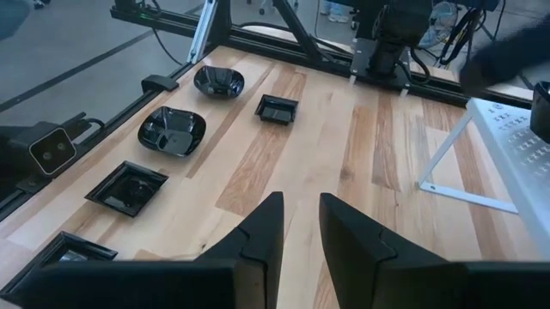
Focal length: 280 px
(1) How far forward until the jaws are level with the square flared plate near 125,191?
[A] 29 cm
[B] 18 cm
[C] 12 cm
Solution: [B] 18 cm
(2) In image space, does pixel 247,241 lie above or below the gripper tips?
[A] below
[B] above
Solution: [A] below
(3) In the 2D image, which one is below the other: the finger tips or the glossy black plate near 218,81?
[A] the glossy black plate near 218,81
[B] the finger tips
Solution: [B] the finger tips
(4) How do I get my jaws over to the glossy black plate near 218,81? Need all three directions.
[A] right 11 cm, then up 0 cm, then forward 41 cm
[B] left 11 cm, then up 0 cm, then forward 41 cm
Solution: [B] left 11 cm, then up 0 cm, then forward 41 cm
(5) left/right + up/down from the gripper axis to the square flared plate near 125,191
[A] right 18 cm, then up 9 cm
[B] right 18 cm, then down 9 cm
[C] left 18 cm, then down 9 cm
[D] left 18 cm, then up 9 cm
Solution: [C] left 18 cm, then down 9 cm
